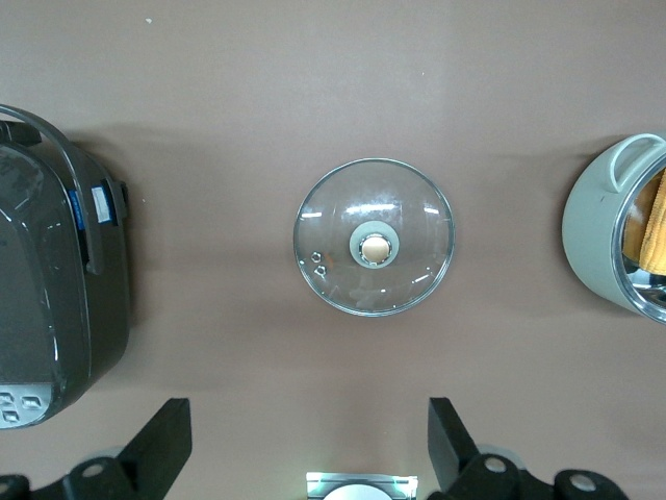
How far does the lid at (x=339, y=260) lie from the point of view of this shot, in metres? 0.607 m
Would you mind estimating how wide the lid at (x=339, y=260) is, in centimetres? 23.7 cm
